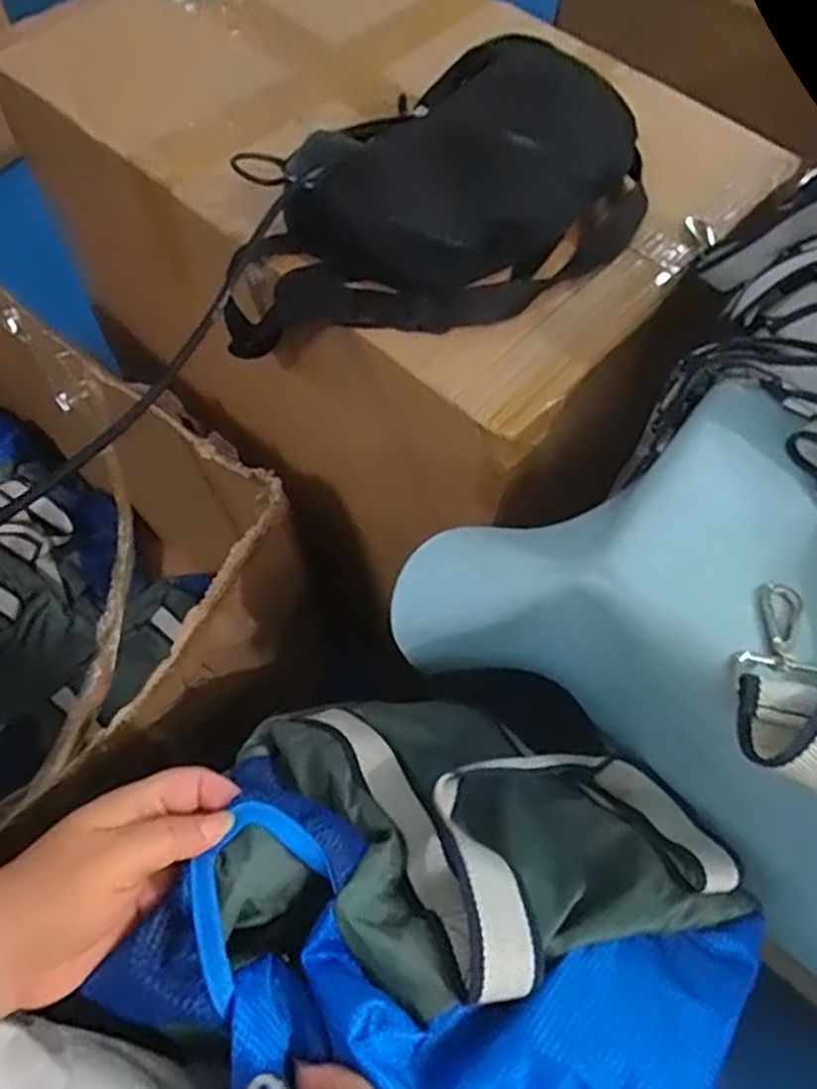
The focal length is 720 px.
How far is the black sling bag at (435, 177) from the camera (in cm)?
49.6
